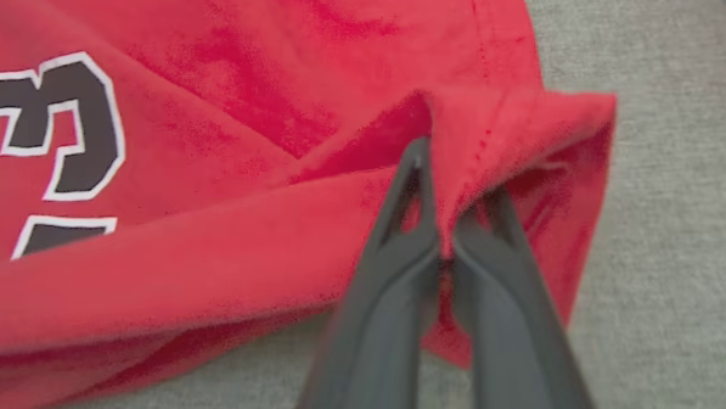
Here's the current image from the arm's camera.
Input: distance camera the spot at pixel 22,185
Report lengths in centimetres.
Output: 18.8 cm
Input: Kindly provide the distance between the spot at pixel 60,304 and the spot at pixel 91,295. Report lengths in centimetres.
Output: 0.7 cm
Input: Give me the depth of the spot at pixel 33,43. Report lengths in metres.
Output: 0.203 m
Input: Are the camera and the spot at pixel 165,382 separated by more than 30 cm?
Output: no
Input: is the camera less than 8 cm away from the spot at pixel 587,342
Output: no
